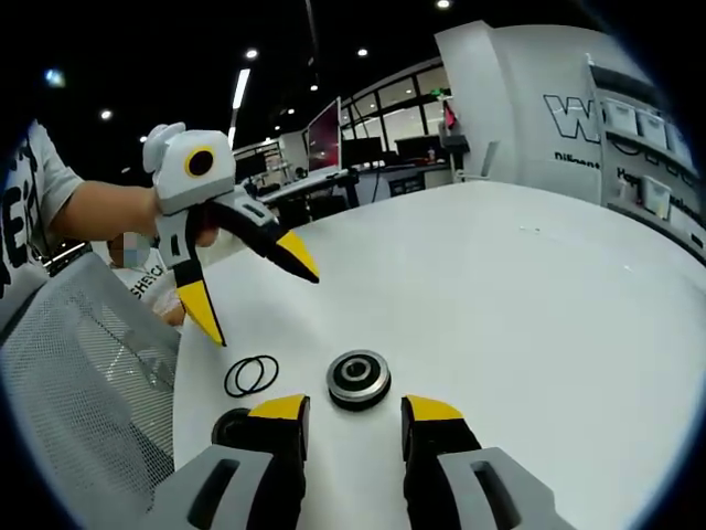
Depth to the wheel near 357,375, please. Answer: 14.4 centimetres.
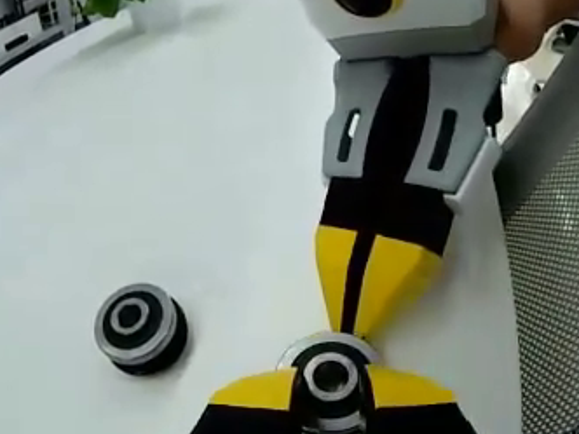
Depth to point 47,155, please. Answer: 33.0 centimetres.
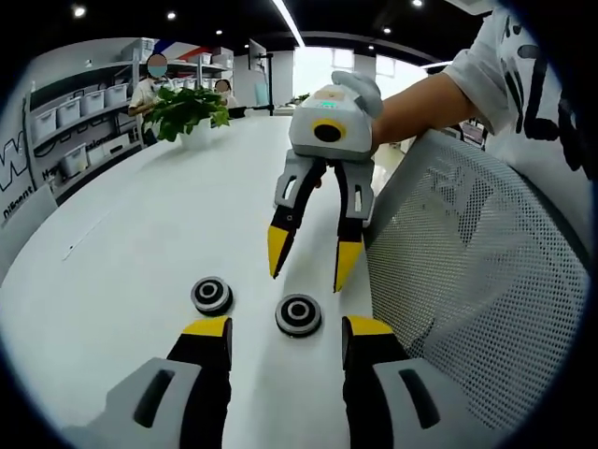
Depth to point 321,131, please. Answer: 14.9 centimetres.
